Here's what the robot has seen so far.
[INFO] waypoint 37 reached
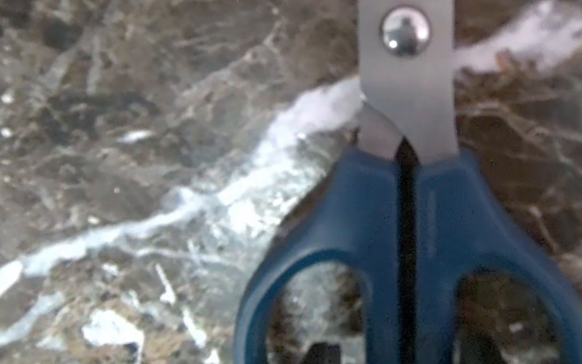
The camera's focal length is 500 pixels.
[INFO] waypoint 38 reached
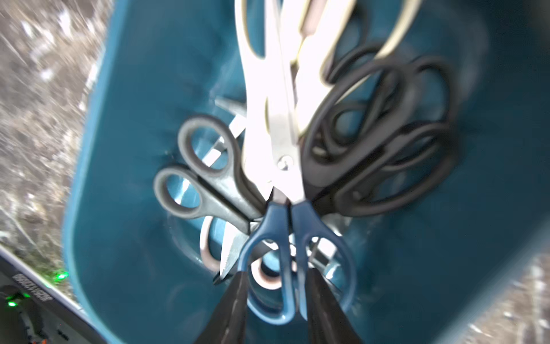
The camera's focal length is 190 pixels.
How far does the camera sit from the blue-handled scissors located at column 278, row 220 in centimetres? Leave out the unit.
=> 9.6
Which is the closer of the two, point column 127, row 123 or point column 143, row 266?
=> point column 127, row 123
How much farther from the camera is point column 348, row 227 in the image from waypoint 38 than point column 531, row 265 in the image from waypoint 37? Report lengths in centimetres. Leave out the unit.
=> 4.6
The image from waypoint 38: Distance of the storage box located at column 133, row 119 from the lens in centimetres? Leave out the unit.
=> 9.7
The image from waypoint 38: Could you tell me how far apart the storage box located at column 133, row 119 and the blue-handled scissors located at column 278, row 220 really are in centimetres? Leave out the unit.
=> 8.7
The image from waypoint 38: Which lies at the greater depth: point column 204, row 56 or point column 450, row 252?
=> point column 204, row 56
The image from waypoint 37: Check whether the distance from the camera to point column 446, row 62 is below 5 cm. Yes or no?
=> no
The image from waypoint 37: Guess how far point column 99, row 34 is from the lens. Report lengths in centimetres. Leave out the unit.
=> 9.3
